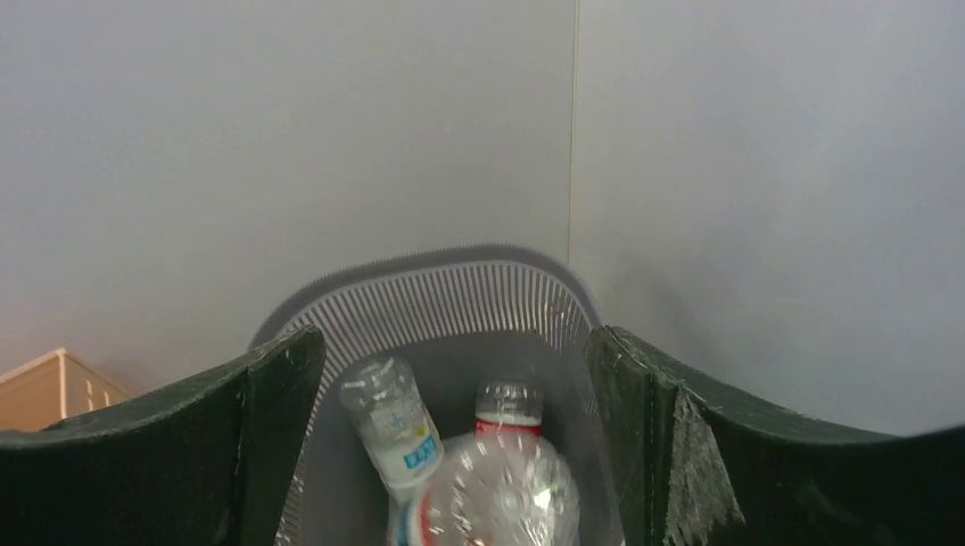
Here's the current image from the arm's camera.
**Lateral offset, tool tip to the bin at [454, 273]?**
Probably 11 millimeters left.

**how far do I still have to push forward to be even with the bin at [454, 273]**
Roughly 169 millimeters.

